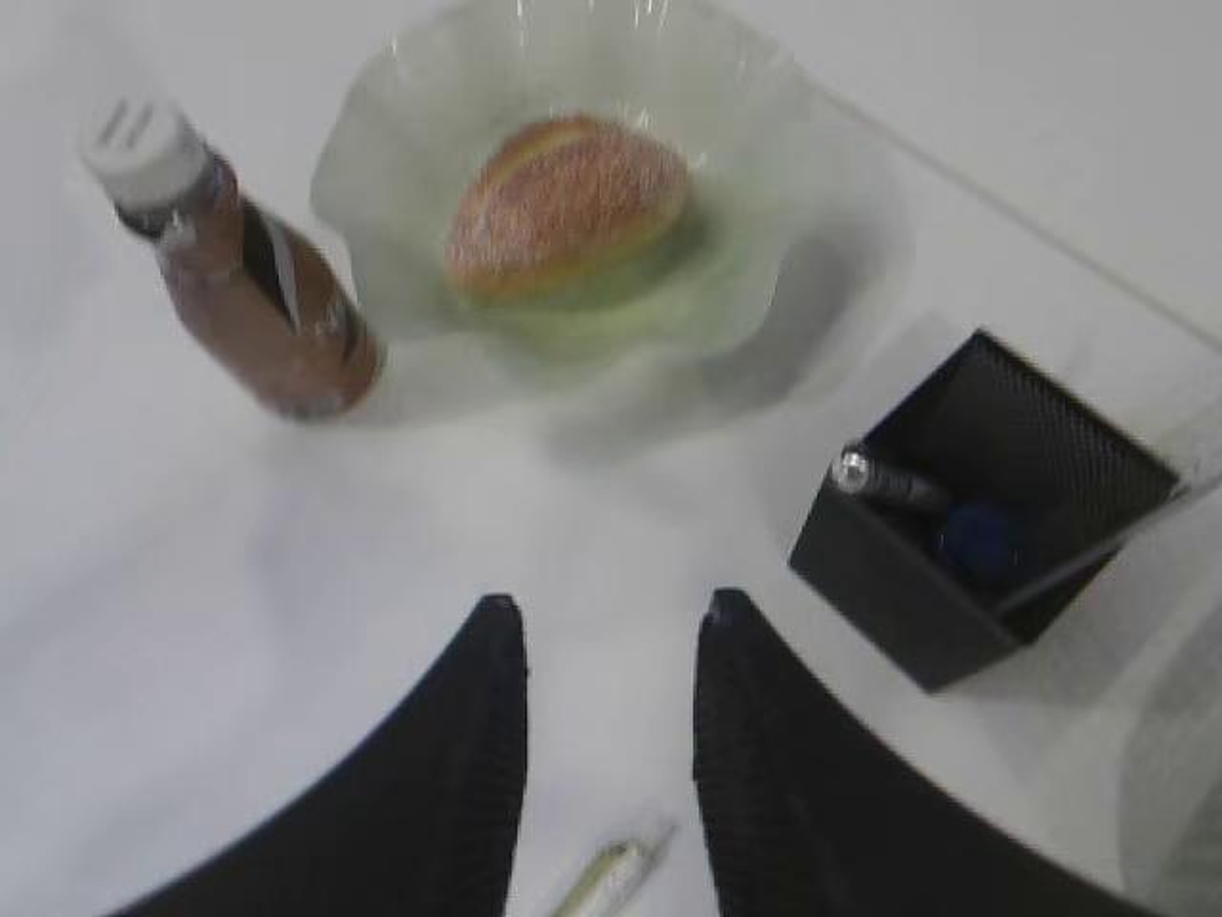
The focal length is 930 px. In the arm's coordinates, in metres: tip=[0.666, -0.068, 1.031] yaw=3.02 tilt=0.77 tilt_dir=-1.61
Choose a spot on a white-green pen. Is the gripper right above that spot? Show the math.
White-green pen: pixel (611, 877)
Spot straight below the gripper: (644, 704)
Offset right in the picture ≈ -0.012 m
Offset up in the picture ≈ -0.057 m
Picture right, in the arm's axes = (cos(yaw), sin(yaw)) = (cos(3.02), sin(3.02)) = (-0.993, 0.121)
Picture up, in the arm's axes = (-sin(yaw), cos(yaw)) = (-0.121, -0.993)
Move = offset right × picture right + offset up × picture up = -0.012 × (-0.993, 0.121) + (-0.057) × (-0.121, -0.993) = (0.019, 0.055) m
New position = tip + move = (0.666, -0.068) + (0.019, 0.055) = (0.685, -0.013) m
Length of the move = √(0.019² + 0.055²) = 0.058 m
Lined up (within 0.02 m)? 0.058 ≥ 0.02, so no
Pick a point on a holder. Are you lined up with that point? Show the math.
Holder: pixel (984, 505)
Spot straight below the gripper: (644, 704)
Offset right in the picture ≈ 0.129 m
Offset up in the picture ≈ 0.068 m
Picture right, in the arm's axes = (cos(yaw), sin(yaw)) = (cos(3.02), sin(3.02)) = (-0.993, 0.121)
Picture up, in the arm's axes = (-sin(yaw), cos(yaw)) = (-0.121, -0.993)
Move = offset right × picture right + offset up × picture up = 0.129 × (-0.993, 0.121) + 0.068 × (-0.121, -0.993) = (-0.136, -0.052) m
New position = tip + move = (0.666, -0.068) + (-0.136, -0.052) = (0.530, -0.120) m
Length of the move = √((-0.136)² + (-0.052)²) = 0.146 m
Lined up (within 0.02 m)? 0.146 ≥ 0.02, so no
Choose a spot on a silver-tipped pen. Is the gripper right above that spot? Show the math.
Silver-tipped pen: pixel (888, 480)
Spot straight below the gripper: (644, 704)
Offset right in the picture ≈ 0.076 m
Offset up in the picture ≈ 0.058 m
Picture right, in the arm's axes = (cos(yaw), sin(yaw)) = (cos(3.02), sin(3.02)) = (-0.993, 0.121)
Picture up, in the arm's axes = (-sin(yaw), cos(yaw)) = (-0.121, -0.993)
Move = offset right × picture right + offset up × picture up = 0.076 × (-0.993, 0.121) + 0.058 × (-0.121, -0.993) = (-0.082, -0.048) m
New position = tip + move = (0.666, -0.068) + (-0.082, -0.048) = (0.584, -0.116) m
Length of the move = √((-0.082)² + (-0.048)²) = 0.095 m
Lined up (within 0.02 m)? 0.095 ≥ 0.02, so no
